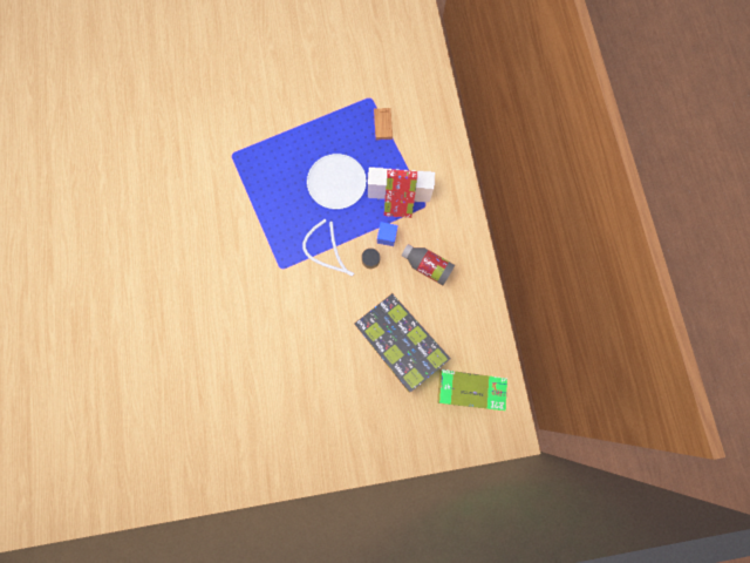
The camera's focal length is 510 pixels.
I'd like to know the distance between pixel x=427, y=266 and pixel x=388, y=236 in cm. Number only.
10.5

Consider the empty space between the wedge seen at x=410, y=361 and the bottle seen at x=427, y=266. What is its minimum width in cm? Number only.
6.7

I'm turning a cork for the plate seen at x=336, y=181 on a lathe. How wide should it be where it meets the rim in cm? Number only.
12.6

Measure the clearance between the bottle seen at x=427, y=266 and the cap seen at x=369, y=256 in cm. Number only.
4.4

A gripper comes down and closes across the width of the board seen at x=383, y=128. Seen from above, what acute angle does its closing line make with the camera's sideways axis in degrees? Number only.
5

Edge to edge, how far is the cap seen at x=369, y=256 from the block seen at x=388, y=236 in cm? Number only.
1.9

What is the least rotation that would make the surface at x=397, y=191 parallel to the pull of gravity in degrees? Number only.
19

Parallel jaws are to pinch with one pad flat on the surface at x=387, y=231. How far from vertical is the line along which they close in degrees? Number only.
0

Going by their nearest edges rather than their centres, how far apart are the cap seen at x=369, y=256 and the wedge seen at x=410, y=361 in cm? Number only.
6.5

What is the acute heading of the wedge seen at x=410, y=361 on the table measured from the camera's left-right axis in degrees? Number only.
51

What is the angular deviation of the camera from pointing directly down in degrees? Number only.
13

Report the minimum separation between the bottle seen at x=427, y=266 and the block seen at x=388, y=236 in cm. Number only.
2.6

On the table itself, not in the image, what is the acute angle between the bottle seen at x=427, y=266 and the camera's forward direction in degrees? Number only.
61

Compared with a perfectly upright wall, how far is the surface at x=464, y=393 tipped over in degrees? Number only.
75

